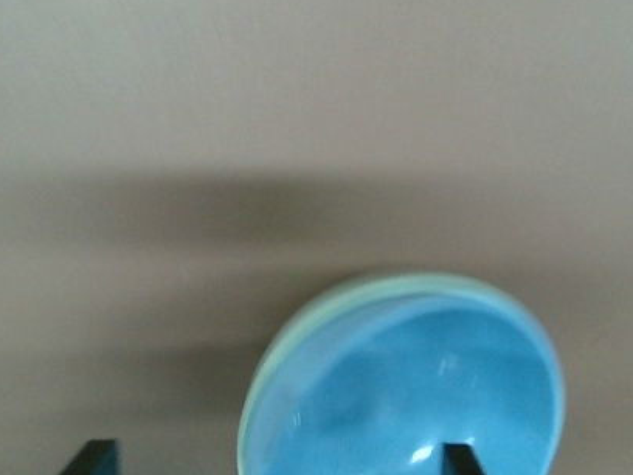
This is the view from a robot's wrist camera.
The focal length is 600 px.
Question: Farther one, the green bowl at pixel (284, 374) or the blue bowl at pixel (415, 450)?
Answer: the blue bowl

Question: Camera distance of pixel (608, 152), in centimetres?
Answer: around 28.1 cm

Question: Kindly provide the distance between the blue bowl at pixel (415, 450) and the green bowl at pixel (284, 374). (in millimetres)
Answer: around 71 mm

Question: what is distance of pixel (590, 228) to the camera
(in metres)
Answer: around 0.288 m

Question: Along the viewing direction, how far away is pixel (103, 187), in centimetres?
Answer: around 24.2 cm

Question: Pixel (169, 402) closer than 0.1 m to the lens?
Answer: no

